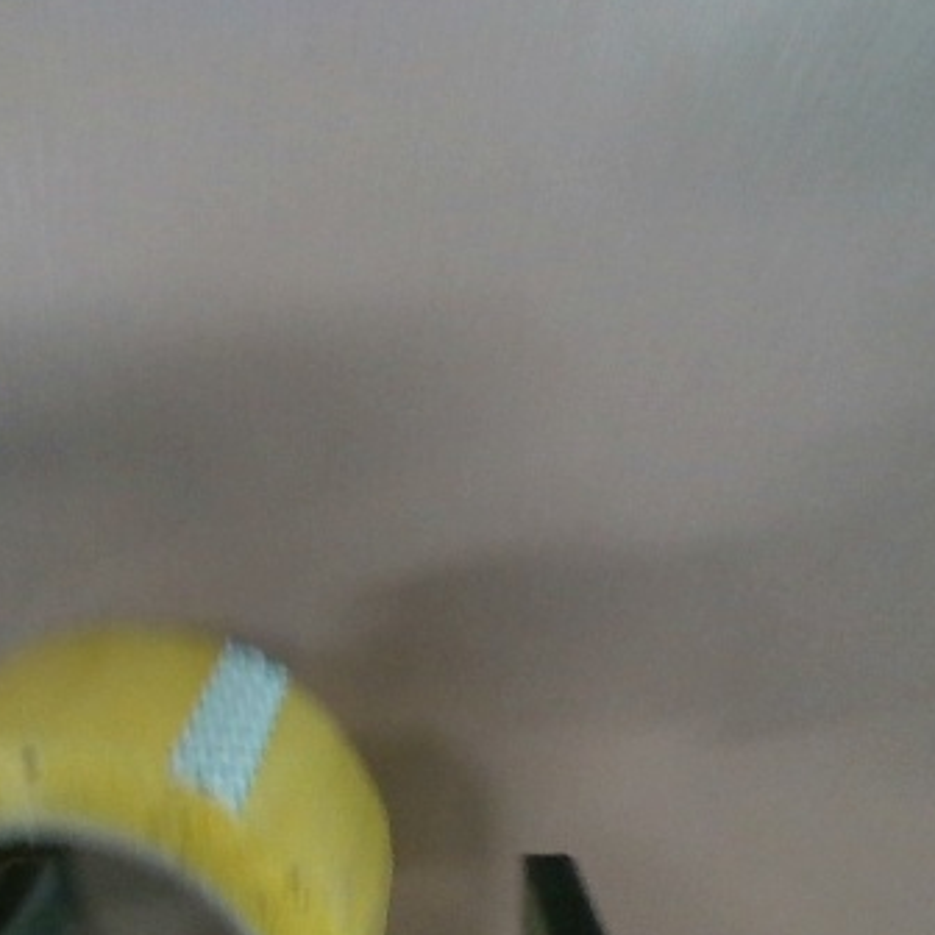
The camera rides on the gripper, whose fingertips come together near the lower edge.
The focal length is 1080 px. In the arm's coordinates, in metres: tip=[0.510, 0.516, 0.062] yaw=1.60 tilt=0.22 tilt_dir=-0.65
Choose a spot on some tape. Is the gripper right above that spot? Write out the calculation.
Tape: pixel (168, 749)
Where the gripper would land: (302, 856)
Gap right in the picture: about -0.023 m
Gap up in the picture: about 0.016 m
Picture right, in the arm's axes = (cos(yaw), sin(yaw)) = (cos(1.60), sin(1.60)) = (-0.029, 1.000)
Picture up, in the arm's axes = (-sin(yaw), cos(yaw)) = (-1.000, -0.029)
Move = gap right * picture right + gap up * picture up = -0.023 * (-0.029, 1.000) + 0.016 * (-1.000, -0.029) = (-0.015, -0.023) m
Target = tip + move = (0.510, 0.516) + (-0.015, -0.023) = (0.495, 0.493) m
Distance to move = sqrt((-0.015)^2 + (-0.023)^2) = 0.027 m
Lined up (within 0.02 m)? 0.027 >= 0.02, so no
